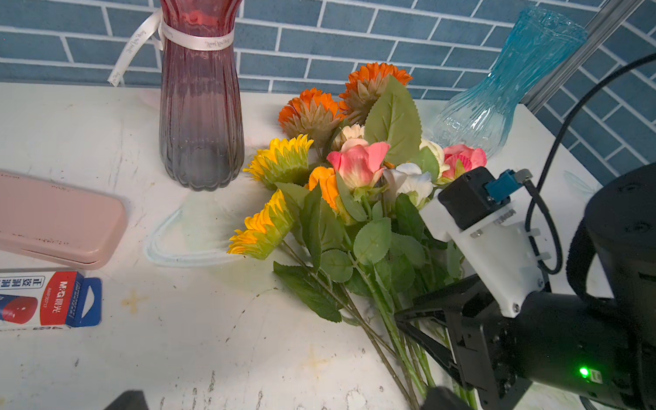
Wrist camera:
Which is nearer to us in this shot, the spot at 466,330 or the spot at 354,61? spot at 466,330
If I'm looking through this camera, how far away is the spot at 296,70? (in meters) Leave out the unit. 0.530
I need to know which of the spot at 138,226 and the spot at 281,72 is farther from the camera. spot at 281,72
